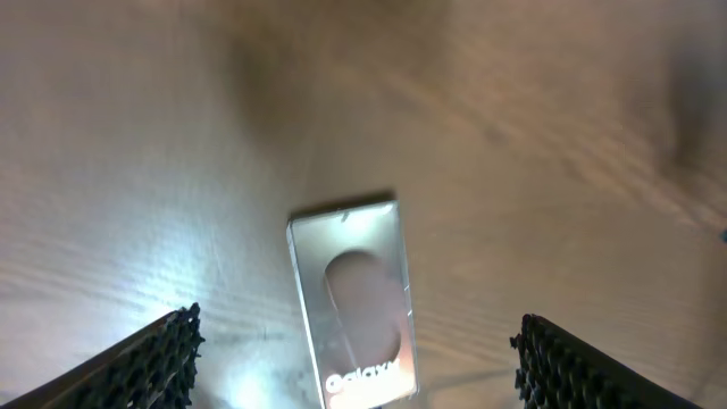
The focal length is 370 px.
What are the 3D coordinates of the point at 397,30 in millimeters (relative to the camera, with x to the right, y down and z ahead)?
(21, -118, 248)

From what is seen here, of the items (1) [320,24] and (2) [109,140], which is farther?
(1) [320,24]

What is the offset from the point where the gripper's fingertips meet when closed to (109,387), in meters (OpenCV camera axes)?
(-0.044, -0.002, -0.031)

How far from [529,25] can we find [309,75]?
6.85 inches

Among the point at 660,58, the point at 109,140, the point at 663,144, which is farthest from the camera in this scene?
the point at 663,144

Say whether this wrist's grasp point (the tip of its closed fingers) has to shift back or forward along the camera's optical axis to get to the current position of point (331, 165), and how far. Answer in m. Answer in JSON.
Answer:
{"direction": "forward", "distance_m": 0.156}

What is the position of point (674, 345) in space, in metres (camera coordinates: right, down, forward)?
(0.340, 0.156, 0.404)

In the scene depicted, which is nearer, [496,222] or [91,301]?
[91,301]

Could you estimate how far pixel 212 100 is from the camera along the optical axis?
0.222m

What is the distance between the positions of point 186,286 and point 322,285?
0.088 metres

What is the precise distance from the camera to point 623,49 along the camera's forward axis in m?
0.308

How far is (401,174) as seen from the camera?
0.879ft

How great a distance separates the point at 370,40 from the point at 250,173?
0.118 m

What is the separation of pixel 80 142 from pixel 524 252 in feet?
1.067

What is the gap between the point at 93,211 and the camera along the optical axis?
21.3cm

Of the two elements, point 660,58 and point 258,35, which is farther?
point 660,58

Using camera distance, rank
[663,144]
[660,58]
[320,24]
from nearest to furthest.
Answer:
[320,24] → [660,58] → [663,144]

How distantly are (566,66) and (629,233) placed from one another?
17.6 centimetres

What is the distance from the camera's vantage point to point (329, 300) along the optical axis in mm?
267

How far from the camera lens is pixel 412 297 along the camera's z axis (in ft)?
0.952

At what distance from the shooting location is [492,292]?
31.3 cm

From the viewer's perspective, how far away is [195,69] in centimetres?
21.6

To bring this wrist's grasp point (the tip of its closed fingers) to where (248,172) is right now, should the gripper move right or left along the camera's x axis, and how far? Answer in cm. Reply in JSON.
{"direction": "left", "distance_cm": 7.4}

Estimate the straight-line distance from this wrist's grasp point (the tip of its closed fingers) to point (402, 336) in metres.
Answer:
0.211

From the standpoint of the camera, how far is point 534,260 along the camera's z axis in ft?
1.052

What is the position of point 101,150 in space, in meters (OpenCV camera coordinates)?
(-0.151, -0.031, 0.209)

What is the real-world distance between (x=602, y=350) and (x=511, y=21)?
1.074 ft
